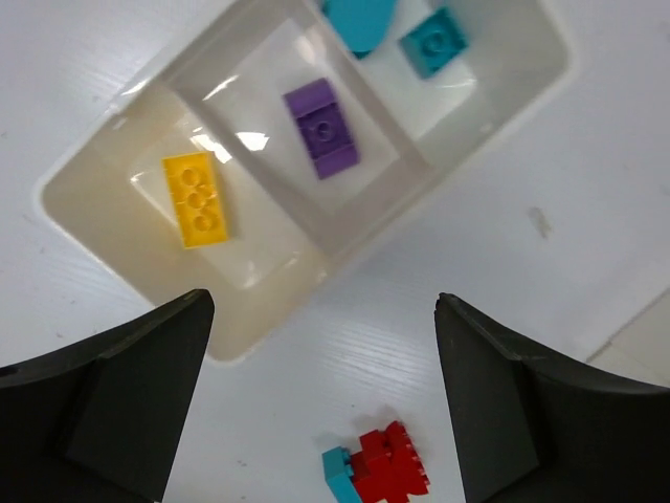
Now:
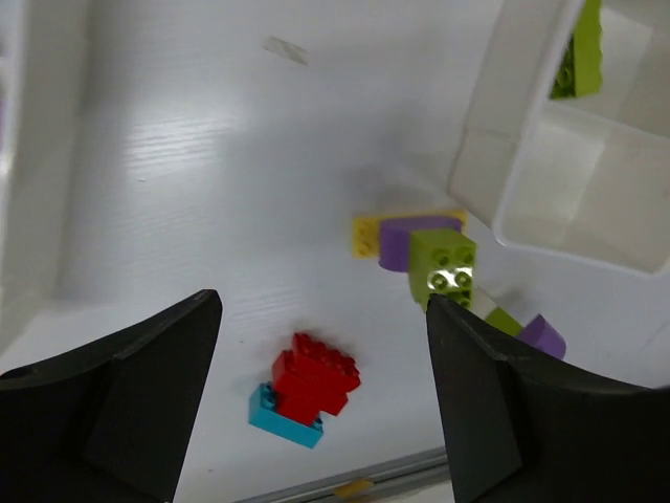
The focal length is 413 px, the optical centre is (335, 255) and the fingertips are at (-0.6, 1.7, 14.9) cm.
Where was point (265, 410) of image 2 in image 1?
[346, 477]
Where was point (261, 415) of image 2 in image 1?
[341, 480]
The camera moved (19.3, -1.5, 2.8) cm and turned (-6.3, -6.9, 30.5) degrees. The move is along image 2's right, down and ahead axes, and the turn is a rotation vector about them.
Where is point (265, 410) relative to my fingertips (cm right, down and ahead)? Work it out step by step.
Match in image 1: (346, 477)
Lens distortion: small
Corrected for the turn = (346, 477) rotated by (6.3, 6.9, -30.5) degrees = (490, 381)
Parallax in x = 490 - 265 = 225 px
Pixels from centre = 490 - 335 = 155 px
Depth = (focal length × move right - pixels from centre × move ahead) / parallax = (413 × 19.3 - 155 × 2.8) / 225 = (7970.9 - 434) / 225 = 7536.9 / 225 = 33.5 cm
Right of the camera = (x - centre x) × depth / focal length = (265 - 335) × 33.5 / 413 = -5.7 cm
Down from the camera = (y - centre y) × depth / focal length = (410 - 255) × 33.5 / 413 = 12.6 cm
From the fingertips = (right, down, depth) - fingertips = (-5.7, 12.6, 33.5) - (-0.6, 1.7, 14.9) = (-5.1, 10.9, 18.6) cm
Between the fingers? no
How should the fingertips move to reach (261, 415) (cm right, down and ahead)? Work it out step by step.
Match in image 1: (341, 480)
Lens distortion: small
Corrected for the turn = (341, 480) rotated by (6.3, 6.9, -30.5) degrees = (487, 385)
Parallax in x = 487 - 261 = 226 px
Pixels from centre = 487 - 335 = 152 px
Depth = (focal length × move right - pixels from centre × move ahead) / parallax = (413 × 19.3 - 152 × 2.8) / 226 = (7970.9 - 425.6) / 226 = 7545.3 / 226 = 33.4 cm
Right of the camera = (x - centre x) × depth / focal length = (261 - 335) × 33.4 / 413 = -6.0 cm
Down from the camera = (y - centre y) × depth / focal length = (415 - 255) × 33.4 / 413 = 12.9 cm
From the fingertips = (right, down, depth) - fingertips = (-6.0, 12.9, 33.4) - (-0.6, 1.7, 14.9) = (-5.4, 11.2, 18.5) cm
Between the fingers? no
